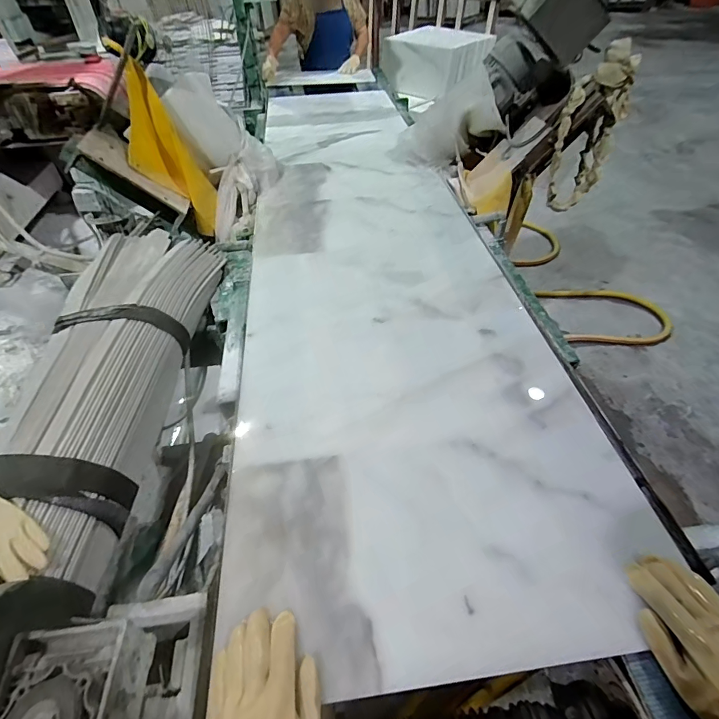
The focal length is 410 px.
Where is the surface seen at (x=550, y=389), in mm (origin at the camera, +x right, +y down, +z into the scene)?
(339, 53, 724)

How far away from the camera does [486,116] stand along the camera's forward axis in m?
1.25

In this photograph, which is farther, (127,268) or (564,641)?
(127,268)

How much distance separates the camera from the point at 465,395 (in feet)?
2.42

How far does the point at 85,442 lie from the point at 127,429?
0.07 meters

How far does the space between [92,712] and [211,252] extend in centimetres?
99.5

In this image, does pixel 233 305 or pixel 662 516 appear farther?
pixel 233 305

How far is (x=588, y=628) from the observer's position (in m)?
0.48

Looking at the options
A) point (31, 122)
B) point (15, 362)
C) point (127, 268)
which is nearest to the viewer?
point (127, 268)

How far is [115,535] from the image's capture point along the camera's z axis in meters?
0.76

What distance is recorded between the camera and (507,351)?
80.9cm

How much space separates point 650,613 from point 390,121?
1769 millimetres

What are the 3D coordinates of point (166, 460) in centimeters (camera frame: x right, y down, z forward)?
(-50.5, 26.3, 106.9)

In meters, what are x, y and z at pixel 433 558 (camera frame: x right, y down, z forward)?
(0.099, 0.264, 0.542)

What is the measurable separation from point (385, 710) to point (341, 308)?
2.271ft

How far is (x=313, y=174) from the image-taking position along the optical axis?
55.55 inches

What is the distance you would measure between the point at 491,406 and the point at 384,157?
1.14 meters

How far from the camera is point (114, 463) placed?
777mm

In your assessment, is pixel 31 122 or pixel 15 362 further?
pixel 31 122

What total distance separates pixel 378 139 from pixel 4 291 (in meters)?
2.12

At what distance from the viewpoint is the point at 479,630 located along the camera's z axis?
19.37 inches

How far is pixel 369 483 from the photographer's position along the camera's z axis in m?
0.61

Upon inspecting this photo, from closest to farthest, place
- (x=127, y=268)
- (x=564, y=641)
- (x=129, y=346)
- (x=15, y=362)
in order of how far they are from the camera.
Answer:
(x=564, y=641) → (x=129, y=346) → (x=127, y=268) → (x=15, y=362)
